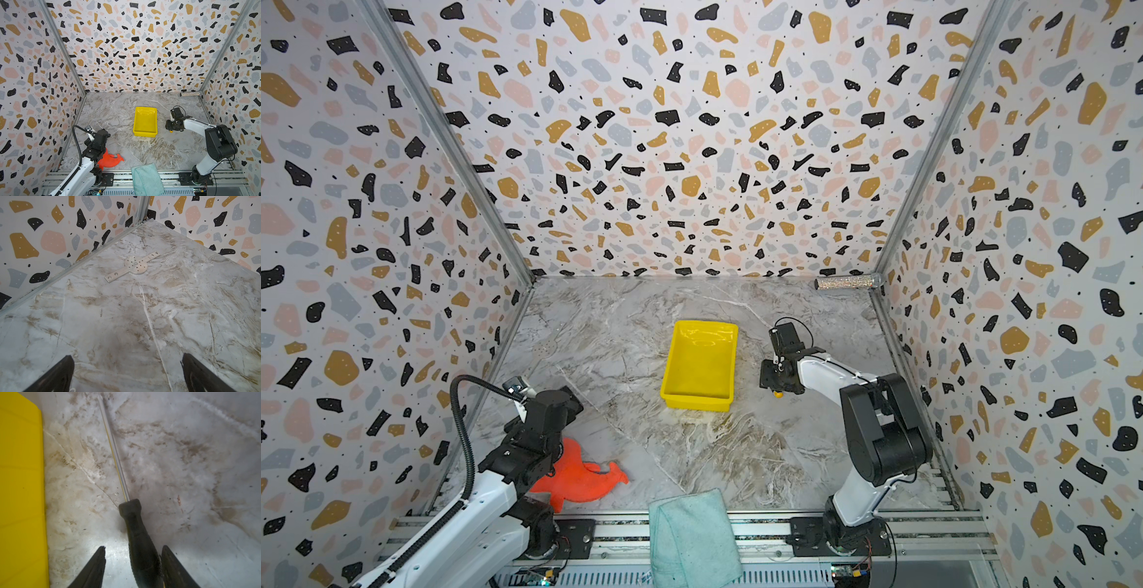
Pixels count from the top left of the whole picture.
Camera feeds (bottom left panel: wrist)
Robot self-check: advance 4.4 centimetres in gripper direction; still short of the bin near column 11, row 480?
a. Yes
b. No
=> b
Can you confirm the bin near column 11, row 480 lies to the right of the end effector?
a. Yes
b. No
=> b
